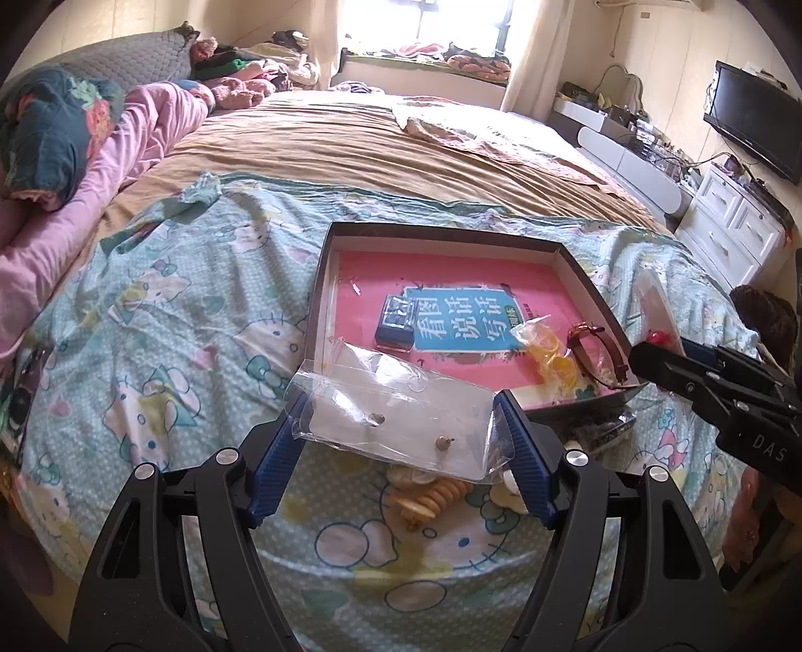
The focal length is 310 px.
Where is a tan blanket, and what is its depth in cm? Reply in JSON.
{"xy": [350, 145], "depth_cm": 62.8}
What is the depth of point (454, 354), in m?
0.265
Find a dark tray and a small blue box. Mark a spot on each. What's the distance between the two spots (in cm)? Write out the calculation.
Dark tray: at (321, 281), depth: about 27.3 cm
Small blue box: at (395, 321), depth: about 24.9 cm
Gap in the image plane: about 7.7 cm
Depth gap = 27.3 - 24.9 = 2.4 cm
Distance = sqrt(gap in the image plane^2 + depth gap^2) = sqrt(7.7^2 + 2.4^2) = 8.1 cm
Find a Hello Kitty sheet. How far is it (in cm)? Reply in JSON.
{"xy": [166, 321], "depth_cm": 24.7}
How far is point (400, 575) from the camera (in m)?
0.141
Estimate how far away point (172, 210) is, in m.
0.375
